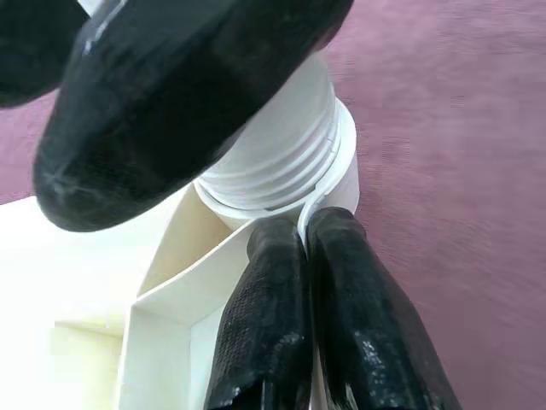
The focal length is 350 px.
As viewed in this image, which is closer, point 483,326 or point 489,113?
point 483,326

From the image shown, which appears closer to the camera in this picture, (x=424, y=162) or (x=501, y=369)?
(x=501, y=369)

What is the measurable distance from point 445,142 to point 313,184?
12.5 centimetres

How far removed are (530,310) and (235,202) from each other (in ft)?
0.416

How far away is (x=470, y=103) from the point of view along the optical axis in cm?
19.8

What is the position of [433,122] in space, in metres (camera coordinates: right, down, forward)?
(0.090, -0.048, 0.199)

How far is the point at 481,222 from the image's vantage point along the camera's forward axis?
0.531 feet

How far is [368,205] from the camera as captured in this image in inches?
7.21

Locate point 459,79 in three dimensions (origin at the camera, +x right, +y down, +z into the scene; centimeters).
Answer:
(11.2, -7.8, 21.1)

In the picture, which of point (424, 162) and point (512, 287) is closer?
point (512, 287)

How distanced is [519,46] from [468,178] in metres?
0.104

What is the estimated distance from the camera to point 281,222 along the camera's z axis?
0.295 ft

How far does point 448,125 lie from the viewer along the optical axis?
19.5 cm

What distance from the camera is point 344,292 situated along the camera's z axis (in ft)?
0.198

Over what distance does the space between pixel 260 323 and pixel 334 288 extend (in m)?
0.015

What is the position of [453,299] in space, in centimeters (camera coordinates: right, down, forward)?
(7.6, 4.0, 14.8)

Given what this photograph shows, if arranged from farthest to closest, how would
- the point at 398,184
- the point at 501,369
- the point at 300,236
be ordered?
the point at 398,184, the point at 501,369, the point at 300,236

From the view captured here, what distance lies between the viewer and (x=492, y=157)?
177 millimetres

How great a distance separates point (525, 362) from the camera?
0.130 metres

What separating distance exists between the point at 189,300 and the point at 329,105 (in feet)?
0.300

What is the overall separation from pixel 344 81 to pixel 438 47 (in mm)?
66

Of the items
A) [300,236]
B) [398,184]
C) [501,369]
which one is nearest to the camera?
[300,236]

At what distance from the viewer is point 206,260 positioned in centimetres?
11.7
